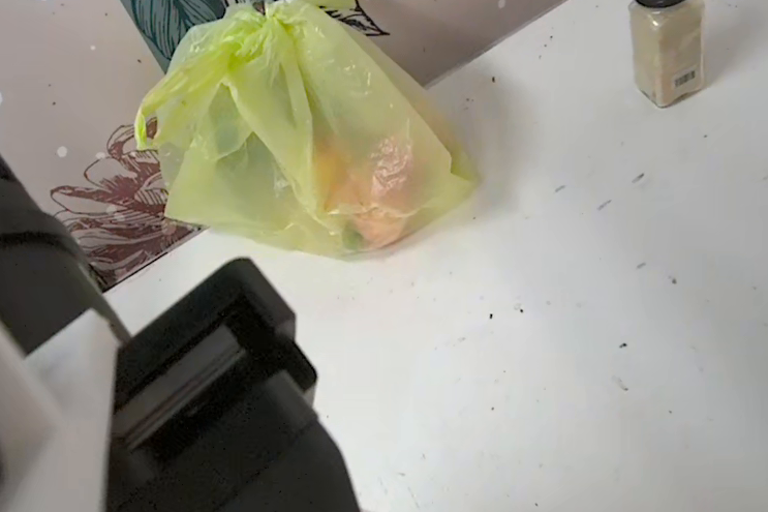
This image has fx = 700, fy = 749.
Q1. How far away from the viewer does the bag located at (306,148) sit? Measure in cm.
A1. approx. 56.6 cm

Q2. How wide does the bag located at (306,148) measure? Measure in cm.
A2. approx. 25.2 cm

